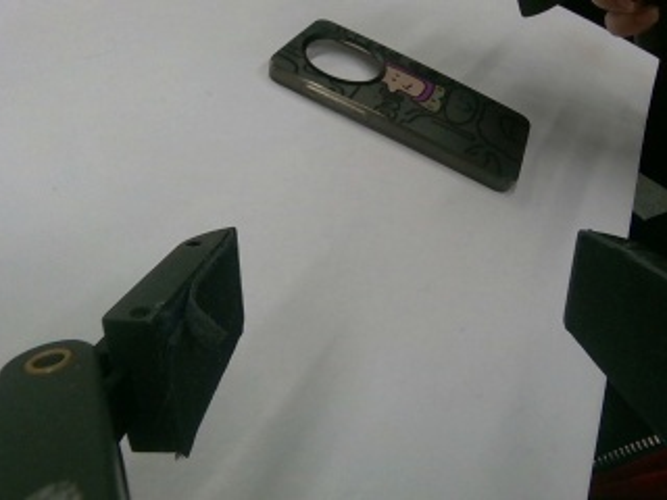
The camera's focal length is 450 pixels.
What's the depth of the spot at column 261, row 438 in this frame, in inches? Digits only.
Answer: 6.1
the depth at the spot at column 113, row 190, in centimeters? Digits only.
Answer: 20.2
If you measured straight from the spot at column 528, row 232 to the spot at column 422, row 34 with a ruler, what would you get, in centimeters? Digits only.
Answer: 19.9
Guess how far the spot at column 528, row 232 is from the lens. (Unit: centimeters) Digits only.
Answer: 25.0
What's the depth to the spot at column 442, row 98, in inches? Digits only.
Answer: 11.5
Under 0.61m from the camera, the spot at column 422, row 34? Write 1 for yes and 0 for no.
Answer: 1
